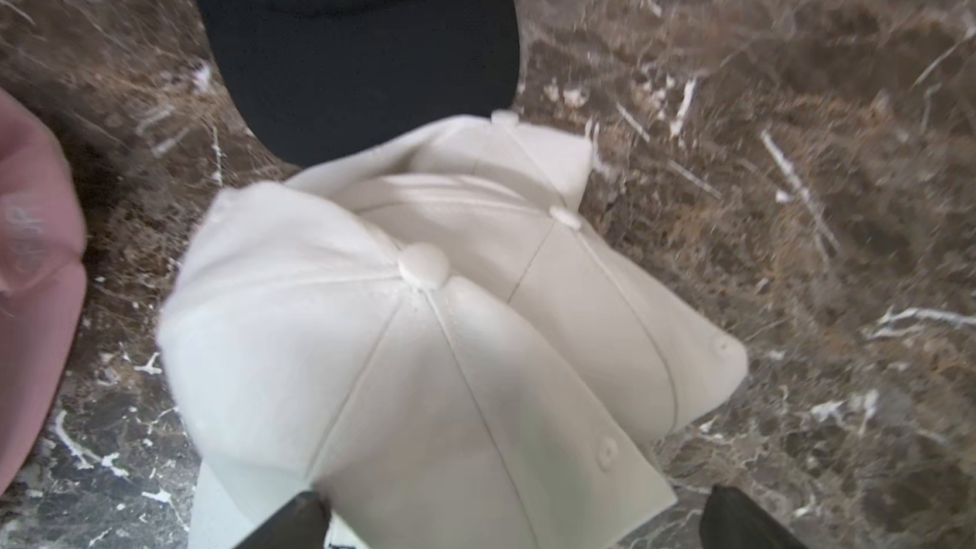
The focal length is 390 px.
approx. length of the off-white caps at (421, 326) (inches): 5.9
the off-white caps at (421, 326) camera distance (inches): 4.1
